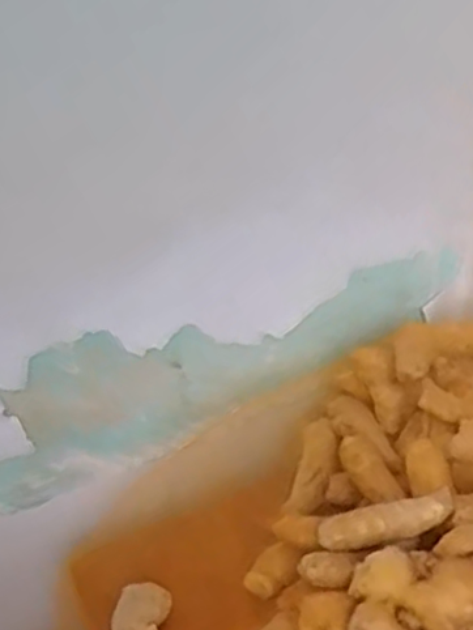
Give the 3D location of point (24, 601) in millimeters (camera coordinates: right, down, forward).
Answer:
(-185, 249, 707)

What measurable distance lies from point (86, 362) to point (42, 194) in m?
0.18

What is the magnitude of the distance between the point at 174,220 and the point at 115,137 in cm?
11.3

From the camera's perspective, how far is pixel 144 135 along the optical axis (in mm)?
482

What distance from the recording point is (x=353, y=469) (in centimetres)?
61.9

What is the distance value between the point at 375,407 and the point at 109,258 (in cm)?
25.4

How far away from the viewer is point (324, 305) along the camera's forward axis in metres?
0.71

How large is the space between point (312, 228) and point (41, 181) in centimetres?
24.9

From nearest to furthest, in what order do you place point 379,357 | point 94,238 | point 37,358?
point 94,238
point 37,358
point 379,357

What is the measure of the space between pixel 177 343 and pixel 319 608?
23.6cm

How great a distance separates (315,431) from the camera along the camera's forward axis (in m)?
0.69

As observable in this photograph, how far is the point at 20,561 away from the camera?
68.1cm

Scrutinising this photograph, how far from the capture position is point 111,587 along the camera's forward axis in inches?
22.93

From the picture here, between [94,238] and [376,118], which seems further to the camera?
[376,118]

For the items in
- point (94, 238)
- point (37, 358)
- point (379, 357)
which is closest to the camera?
point (94, 238)

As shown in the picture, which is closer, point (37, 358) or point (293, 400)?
point (37, 358)

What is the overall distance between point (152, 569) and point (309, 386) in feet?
0.71

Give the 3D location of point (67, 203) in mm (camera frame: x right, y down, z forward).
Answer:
(-99, -65, 495)

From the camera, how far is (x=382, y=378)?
677mm

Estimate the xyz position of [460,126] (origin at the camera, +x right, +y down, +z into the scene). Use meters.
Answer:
(0.170, -0.142, 0.679)

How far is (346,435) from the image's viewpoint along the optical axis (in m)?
0.64

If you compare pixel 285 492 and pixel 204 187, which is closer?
pixel 204 187

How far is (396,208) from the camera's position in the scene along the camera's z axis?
2.241 feet
